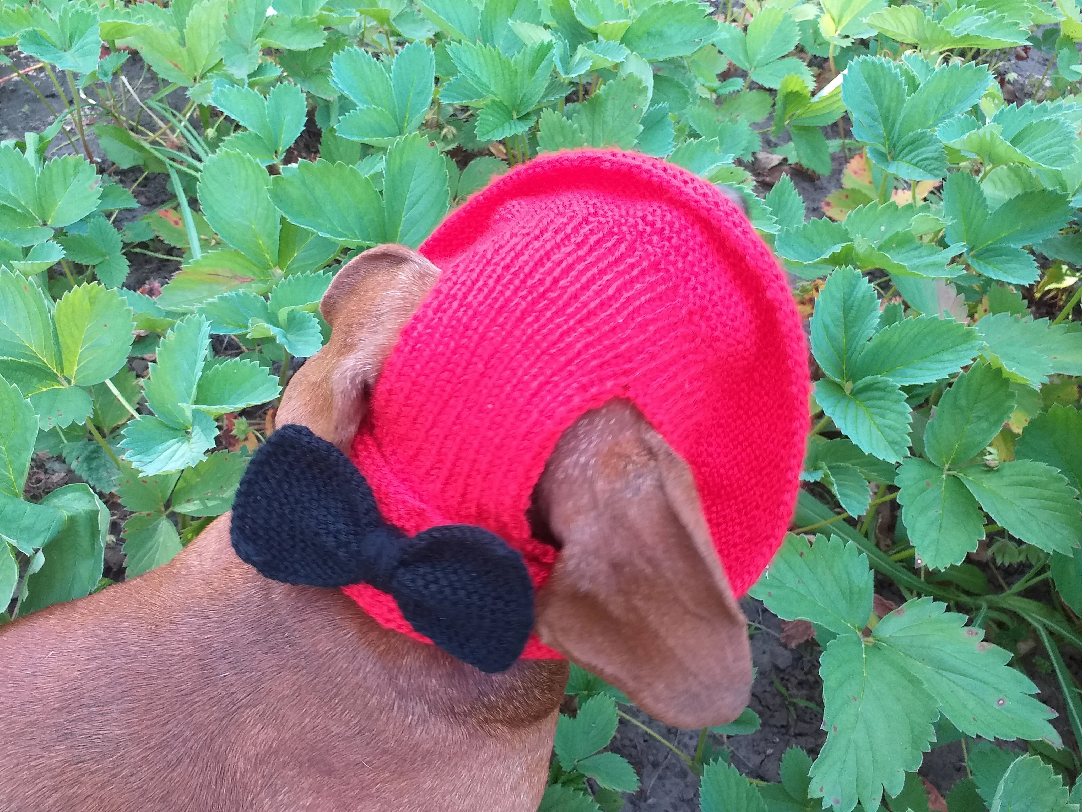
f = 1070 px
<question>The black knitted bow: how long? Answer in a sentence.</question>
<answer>The length of the black knitted bow is about 10.3 cm.</answer>
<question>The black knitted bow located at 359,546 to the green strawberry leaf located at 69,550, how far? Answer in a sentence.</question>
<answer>The black knitted bow located at 359,546 and the green strawberry leaf located at 69,550 are 26.2 cm apart.</answer>
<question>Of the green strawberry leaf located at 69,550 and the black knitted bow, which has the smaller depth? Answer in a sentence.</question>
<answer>Between the green strawberry leaf located at 69,550 and the black knitted bow, the lens is nearest to the black knitted bow.</answer>
